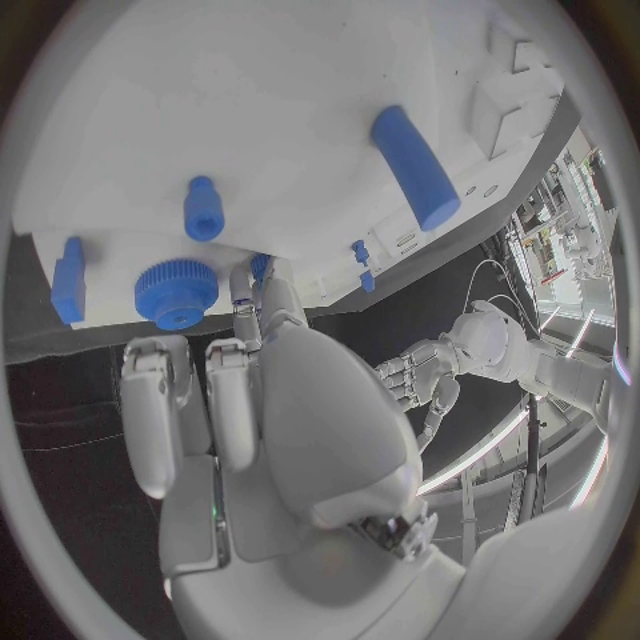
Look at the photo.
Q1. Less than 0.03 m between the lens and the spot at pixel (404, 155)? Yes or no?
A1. No.

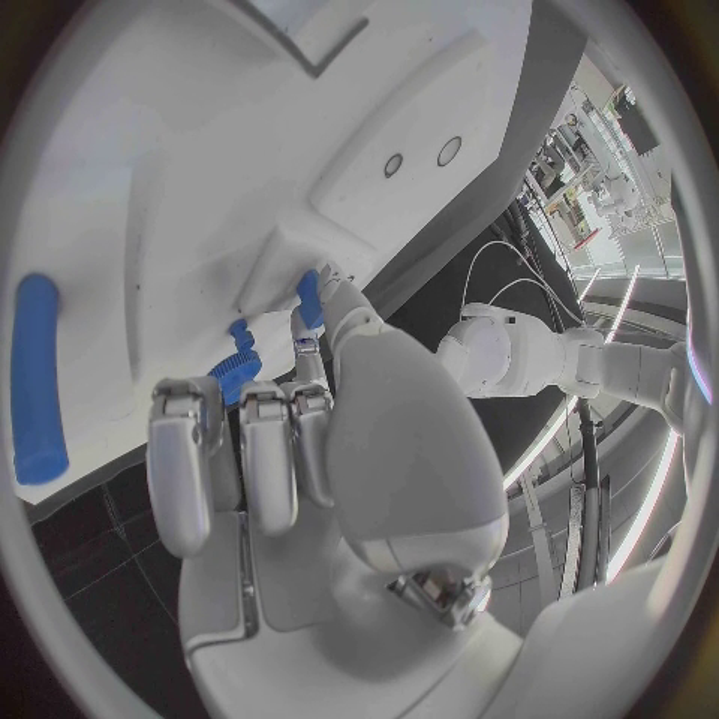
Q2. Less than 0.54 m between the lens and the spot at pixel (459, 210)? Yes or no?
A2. Yes.

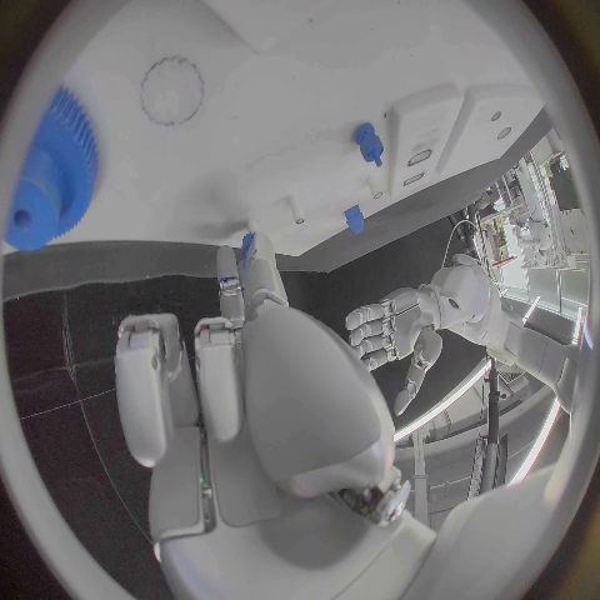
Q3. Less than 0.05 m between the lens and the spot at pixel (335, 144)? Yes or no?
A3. No.

